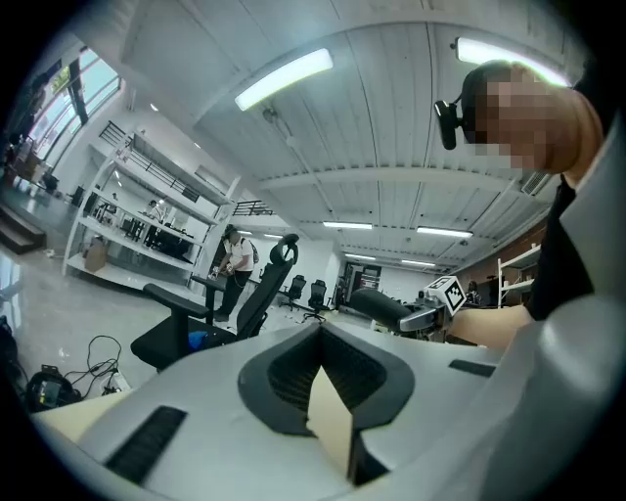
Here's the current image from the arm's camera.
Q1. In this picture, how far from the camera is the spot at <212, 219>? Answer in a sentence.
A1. The spot at <212, 219> has a depth from the camera of 2.13 m.

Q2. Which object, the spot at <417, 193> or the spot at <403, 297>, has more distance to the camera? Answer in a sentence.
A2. Out of the spot at <417, 193> and the spot at <403, 297>, the one further from the camera is the spot at <403, 297>.

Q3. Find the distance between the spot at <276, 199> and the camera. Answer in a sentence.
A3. The camera is separated from the spot at <276, 199> by 3.84 m.

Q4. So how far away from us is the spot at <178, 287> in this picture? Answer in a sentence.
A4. The spot at <178, 287> is at a depth of 2.00 m.

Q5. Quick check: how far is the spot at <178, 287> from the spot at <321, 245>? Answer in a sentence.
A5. Measured point to point, the spot at <178, 287> and the spot at <321, 245> are 4.15 m apart.

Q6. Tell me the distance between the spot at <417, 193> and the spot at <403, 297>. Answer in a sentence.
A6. A string stretched from the spot at <417, 193> to the spot at <403, 297> would measure 3.87 m.

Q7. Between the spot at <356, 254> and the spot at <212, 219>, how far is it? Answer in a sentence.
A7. The Euclidean distance from the spot at <212, 219> to the spot at <356, 254> measures 4.41 m.

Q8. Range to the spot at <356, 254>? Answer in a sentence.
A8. Along the camera's viewing axis, the spot at <356, 254> is 5.14 m out.

